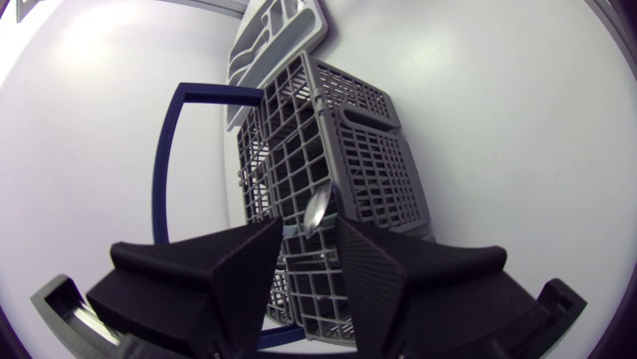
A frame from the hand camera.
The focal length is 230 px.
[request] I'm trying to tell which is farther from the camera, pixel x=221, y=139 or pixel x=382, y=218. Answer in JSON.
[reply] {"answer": "pixel x=221, y=139"}
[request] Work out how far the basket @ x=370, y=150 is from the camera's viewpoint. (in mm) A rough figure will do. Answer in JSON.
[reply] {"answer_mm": 166}
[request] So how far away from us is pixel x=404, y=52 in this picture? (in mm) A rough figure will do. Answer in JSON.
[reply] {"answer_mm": 219}
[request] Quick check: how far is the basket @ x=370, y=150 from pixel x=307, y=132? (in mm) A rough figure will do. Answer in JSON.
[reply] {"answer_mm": 50}
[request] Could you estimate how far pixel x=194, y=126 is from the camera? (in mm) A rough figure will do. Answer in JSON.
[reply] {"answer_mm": 722}
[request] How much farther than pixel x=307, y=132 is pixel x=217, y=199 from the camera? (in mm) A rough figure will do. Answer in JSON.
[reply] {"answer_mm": 512}
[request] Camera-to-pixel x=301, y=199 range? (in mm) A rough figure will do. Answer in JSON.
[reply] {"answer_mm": 158}
